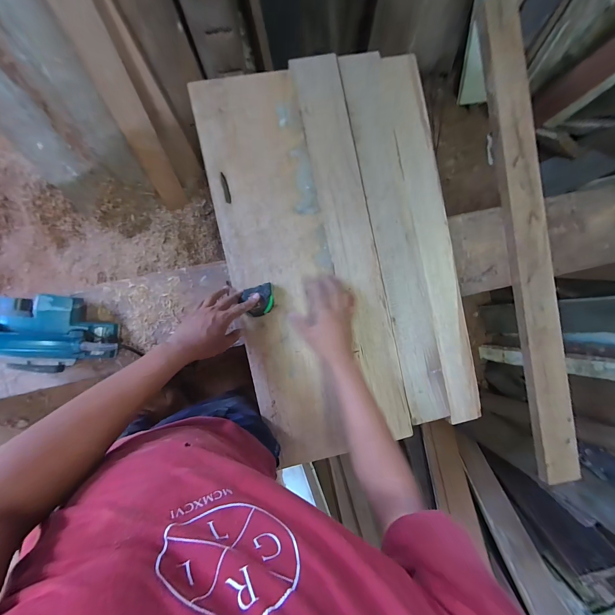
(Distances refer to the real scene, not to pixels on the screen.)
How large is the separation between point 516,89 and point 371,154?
39.1 cm

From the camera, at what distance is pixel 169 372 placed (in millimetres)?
404

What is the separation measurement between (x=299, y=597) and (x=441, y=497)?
125.9 cm

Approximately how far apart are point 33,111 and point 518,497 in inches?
79.98

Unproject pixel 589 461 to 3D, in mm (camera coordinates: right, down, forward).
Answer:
(1087, 593, 1054)

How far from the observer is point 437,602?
0.216m

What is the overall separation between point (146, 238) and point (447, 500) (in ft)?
4.985

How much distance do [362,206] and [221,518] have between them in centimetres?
60.4

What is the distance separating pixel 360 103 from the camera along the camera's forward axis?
0.621m

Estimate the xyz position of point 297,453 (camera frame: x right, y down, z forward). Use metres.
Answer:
(-0.023, 0.330, 0.621)

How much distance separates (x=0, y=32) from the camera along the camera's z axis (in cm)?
56.7

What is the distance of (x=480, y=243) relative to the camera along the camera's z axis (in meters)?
0.673

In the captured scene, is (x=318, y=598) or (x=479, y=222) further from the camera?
(x=479, y=222)

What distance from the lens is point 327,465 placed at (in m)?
1.282

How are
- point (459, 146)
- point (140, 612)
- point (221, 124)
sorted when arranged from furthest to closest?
point (459, 146), point (221, 124), point (140, 612)

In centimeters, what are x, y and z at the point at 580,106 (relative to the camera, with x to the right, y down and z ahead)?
(123.5, -90.7, 123.7)

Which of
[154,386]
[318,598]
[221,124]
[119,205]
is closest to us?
[318,598]

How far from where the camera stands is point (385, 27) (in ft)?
2.689

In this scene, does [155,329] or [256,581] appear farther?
[155,329]

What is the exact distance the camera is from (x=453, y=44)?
1104 millimetres

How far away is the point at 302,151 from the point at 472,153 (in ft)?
3.326

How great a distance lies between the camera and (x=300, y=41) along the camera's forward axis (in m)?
0.785
